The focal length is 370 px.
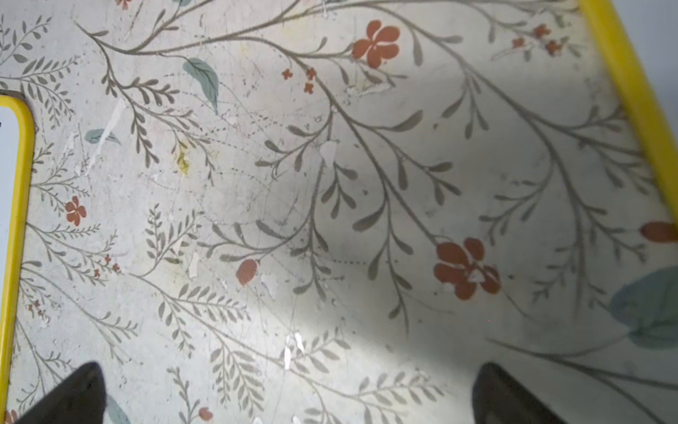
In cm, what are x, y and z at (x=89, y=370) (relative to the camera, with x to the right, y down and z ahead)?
(-6.1, 3.6, 8.7)

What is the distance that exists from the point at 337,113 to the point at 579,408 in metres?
0.111

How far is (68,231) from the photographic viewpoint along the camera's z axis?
177mm

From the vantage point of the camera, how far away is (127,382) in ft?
0.557

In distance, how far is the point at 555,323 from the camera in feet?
0.400

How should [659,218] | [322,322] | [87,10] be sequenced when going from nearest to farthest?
[659,218] → [322,322] → [87,10]

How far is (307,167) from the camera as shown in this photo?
0.458 feet

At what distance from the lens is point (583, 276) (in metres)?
0.119

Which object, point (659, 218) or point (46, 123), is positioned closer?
point (659, 218)

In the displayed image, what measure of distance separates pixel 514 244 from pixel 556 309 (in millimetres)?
20

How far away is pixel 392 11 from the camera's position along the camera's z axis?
12.8 cm

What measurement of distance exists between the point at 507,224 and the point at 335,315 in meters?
0.064

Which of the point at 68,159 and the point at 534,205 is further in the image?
the point at 68,159

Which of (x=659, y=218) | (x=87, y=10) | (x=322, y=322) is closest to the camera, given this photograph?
(x=659, y=218)

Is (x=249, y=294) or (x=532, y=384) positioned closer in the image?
(x=532, y=384)

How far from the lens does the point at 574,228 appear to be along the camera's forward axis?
119 millimetres

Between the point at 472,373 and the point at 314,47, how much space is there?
11.7 cm

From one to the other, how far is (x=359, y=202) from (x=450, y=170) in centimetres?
3.2

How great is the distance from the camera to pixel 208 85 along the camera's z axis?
150 millimetres

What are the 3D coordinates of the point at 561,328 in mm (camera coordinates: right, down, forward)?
(64, 31, 122)

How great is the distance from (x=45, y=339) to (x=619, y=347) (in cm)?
24.3

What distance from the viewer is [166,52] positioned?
0.507 feet

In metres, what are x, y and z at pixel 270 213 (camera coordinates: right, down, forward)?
(-0.028, 0.000, 0.145)
